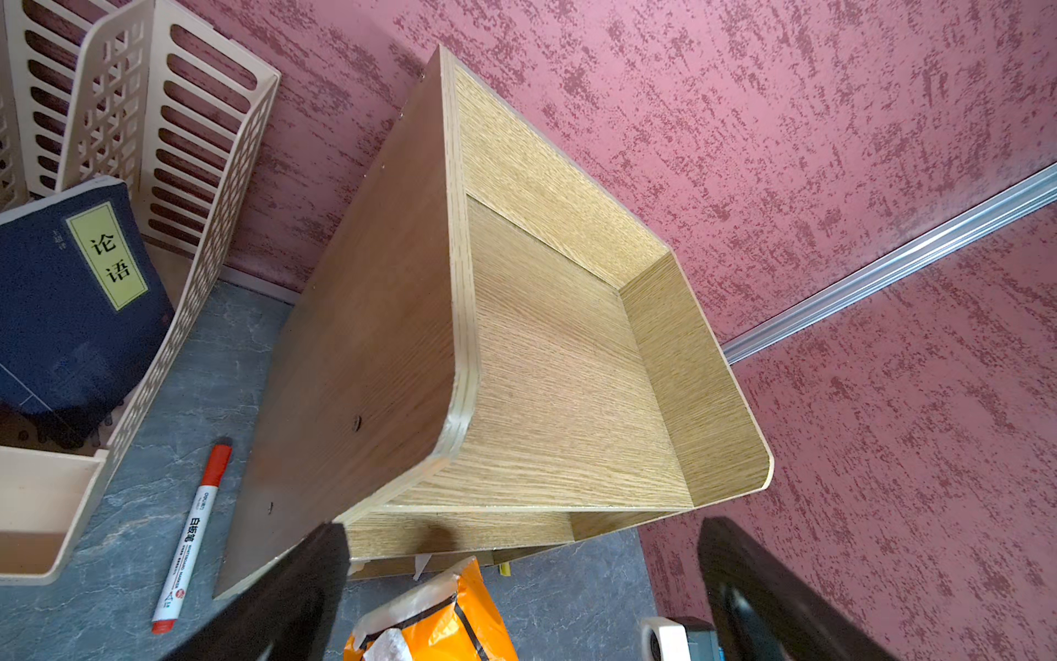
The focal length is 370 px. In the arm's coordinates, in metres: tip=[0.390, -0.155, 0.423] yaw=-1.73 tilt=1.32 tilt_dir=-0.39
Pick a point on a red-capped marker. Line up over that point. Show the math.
Red-capped marker: at (170, 602)
Spot straight below the gripper: (206, 657)
Offset right in the picture ≈ -0.044 m
Offset up in the picture ≈ 0.030 m
Picture right, in the arm's axes = (cos(yaw), sin(yaw)) = (cos(-1.73), sin(-1.73)) = (-0.159, -0.987)
Picture up, in the arm's axes = (-sin(yaw), cos(yaw)) = (0.987, -0.159)
Move = offset right * picture right + offset up * picture up = -0.044 * (-0.159, -0.987) + 0.030 * (0.987, -0.159) = (0.037, 0.039) m
Goal = tip + move = (0.390, -0.155) + (0.037, 0.039) = (0.427, -0.116) m
Distance to move = sqrt(0.037^2 + 0.039^2) = 0.054 m
Lined up before moving (within 0.02 m)? 0.054 >= 0.02, so no
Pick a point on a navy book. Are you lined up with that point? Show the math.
Navy book: at (86, 308)
Spot straight below the gripper: (206, 657)
Offset right in the picture ≈ -0.199 m
Offset up in the picture ≈ 0.190 m
Picture right, in the arm's axes = (cos(yaw), sin(yaw)) = (cos(-1.73), sin(-1.73)) = (-0.159, -0.987)
Picture up, in the arm's axes = (-sin(yaw), cos(yaw)) = (0.987, -0.159)
Move = offset right * picture right + offset up * picture up = -0.199 * (-0.159, -0.987) + 0.190 * (0.987, -0.159) = (0.219, 0.166) m
Goal = tip + move = (0.390, -0.155) + (0.219, 0.166) = (0.609, 0.011) m
Distance to move = sqrt(0.219^2 + 0.166^2) = 0.275 m
Lined up (within 0.02 m)? 0.275 >= 0.02, so no
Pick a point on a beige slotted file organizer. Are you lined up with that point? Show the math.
Beige slotted file organizer: at (134, 97)
Spot straight below the gripper: (206, 657)
Offset right in the picture ≈ -0.244 m
Offset up in the picture ≈ 0.311 m
Picture right, in the arm's axes = (cos(yaw), sin(yaw)) = (cos(-1.73), sin(-1.73)) = (-0.159, -0.987)
Picture up, in the arm's axes = (-sin(yaw), cos(yaw)) = (0.987, -0.159)
Move = offset right * picture right + offset up * picture up = -0.244 * (-0.159, -0.987) + 0.311 * (0.987, -0.159) = (0.346, 0.191) m
Goal = tip + move = (0.390, -0.155) + (0.346, 0.191) = (0.736, 0.036) m
Distance to move = sqrt(0.346^2 + 0.191^2) = 0.395 m
Lined up (within 0.02 m)? 0.395 >= 0.02, so no
